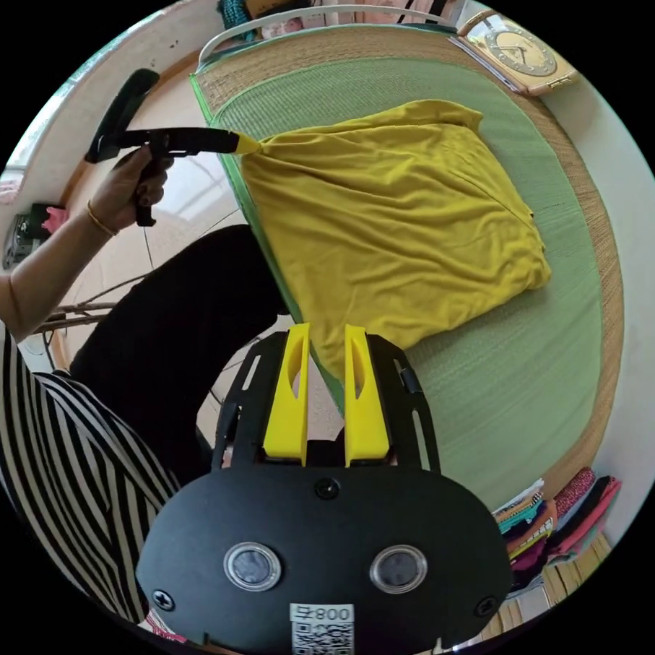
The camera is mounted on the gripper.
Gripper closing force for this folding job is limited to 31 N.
Operator: For this image, determine the depth of the point at (429,326). (in centimeters)
Robot: About 32.4 centimetres.
Operator: depth from camera for the point at (420,375)
(in centimeters)
Robot: Around 33.8 centimetres.
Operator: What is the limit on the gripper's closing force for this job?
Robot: 31 N
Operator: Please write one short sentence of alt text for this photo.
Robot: A person in striped clothing uses hand-held grippers to handle a piece of fabric on a woven mat.
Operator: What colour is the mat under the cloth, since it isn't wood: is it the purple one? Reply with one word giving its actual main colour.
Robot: Green
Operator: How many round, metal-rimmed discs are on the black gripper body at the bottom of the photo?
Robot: There are two round discs on the gripper body.
Operator: Estimate depth: the folded yellow cotton t-shirt at pixel (398,226). (in centimeters)
Robot: Around 31.0 centimetres.
